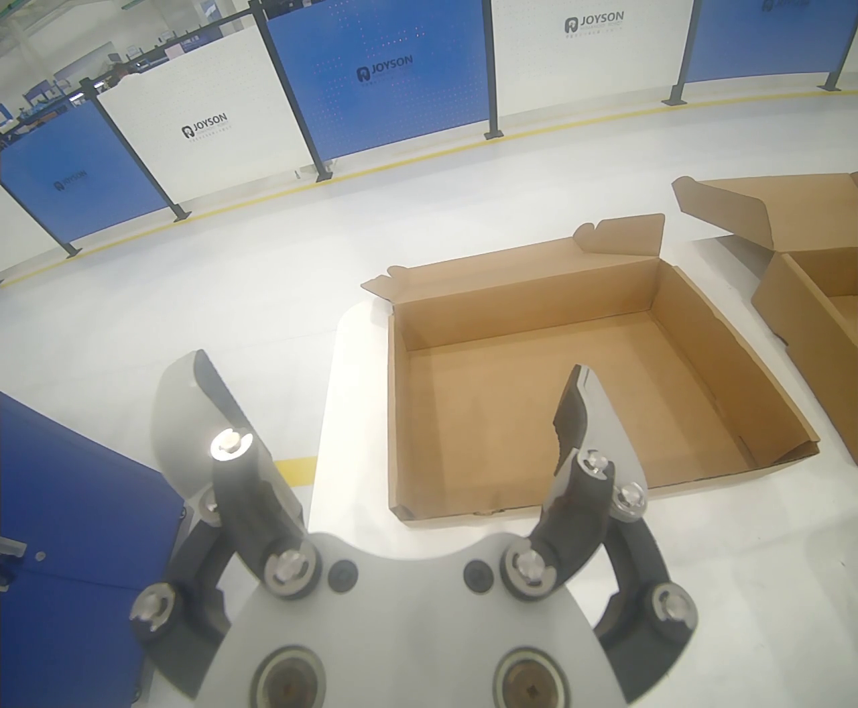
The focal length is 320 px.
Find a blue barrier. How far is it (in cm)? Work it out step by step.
Pixel: (377, 72)
Edges: (292, 88), (484, 40)
Size in the image = sqrt((484 - 292)^2 + (88 - 40)^2) = 198 px
True size ≈ 143.9 cm
Depth = focal length * true size / size in the image = 320 * 143.9 / 198 = 232.6 cm
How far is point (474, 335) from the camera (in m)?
0.403
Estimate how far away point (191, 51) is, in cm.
204.6
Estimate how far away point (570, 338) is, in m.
0.380
